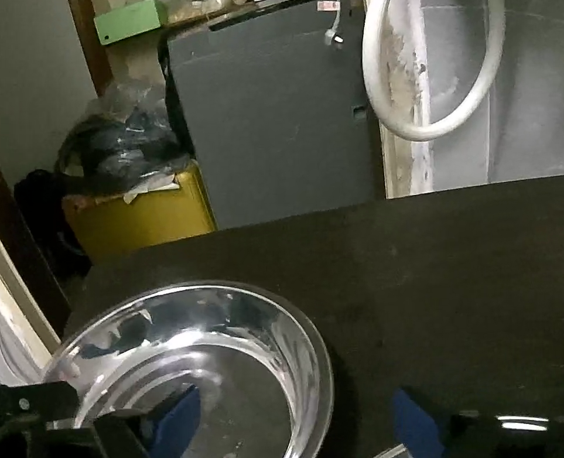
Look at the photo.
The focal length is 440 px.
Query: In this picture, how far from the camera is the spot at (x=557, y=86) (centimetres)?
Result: 38.0 centimetres, roughly.
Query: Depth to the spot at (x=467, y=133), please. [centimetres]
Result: Around 57.9 centimetres.
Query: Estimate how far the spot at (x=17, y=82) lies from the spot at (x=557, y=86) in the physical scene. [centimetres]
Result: Roughly 186.1 centimetres.
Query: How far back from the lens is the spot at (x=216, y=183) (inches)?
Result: The camera is 39.9 inches from the spot at (x=216, y=183).
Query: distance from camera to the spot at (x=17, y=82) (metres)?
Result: About 1.507 metres from the camera.
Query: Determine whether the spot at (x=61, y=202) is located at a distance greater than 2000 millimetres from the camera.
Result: no
